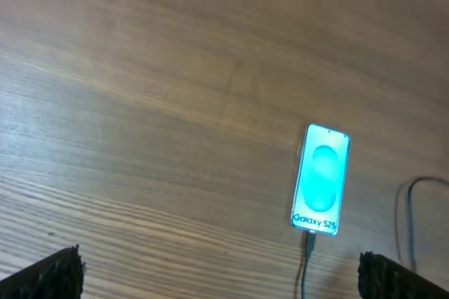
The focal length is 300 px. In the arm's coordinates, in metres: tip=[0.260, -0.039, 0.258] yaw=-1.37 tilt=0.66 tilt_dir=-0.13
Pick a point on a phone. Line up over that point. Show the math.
Phone: pixel (321, 179)
Where the gripper would land: (170, 226)
Offset right in the image ~ 0.204 m
Offset up in the image ~ 0.063 m
Image right, in the arm's axes = (cos(yaw), sin(yaw)) = (cos(-1.37), sin(-1.37)) = (0.199, -0.980)
Image up, in the arm's axes = (-sin(yaw), cos(yaw)) = (0.980, 0.199)
Move = offset right * image right + offset up * image up = 0.204 * (0.199, -0.980) + 0.063 * (0.980, 0.199) = (0.102, -0.187) m
Target = tip + move = (0.260, -0.039) + (0.102, -0.187) = (0.362, -0.226) m
Distance to move = sqrt(0.102**2 + (-0.187)**2) = 0.213 m
Lined up to begin with (within 0.02 m)? 0.213 >= 0.02, so no
